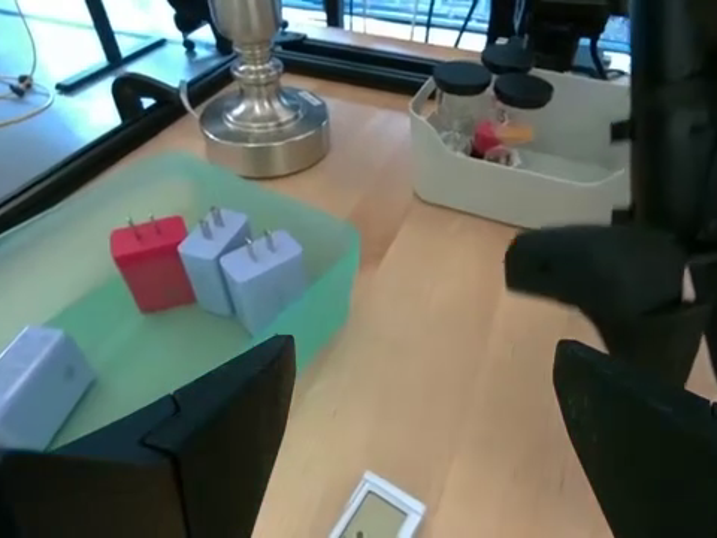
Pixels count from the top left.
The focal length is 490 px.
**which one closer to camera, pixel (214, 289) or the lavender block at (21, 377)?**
the lavender block at (21, 377)

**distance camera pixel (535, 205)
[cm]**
39.0 centimeters

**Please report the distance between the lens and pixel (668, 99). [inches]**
7.2 inches

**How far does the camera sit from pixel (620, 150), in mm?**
453 millimeters

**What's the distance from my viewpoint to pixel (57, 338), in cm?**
26.8 centimeters

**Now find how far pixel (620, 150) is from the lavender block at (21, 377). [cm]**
49.9 centimeters

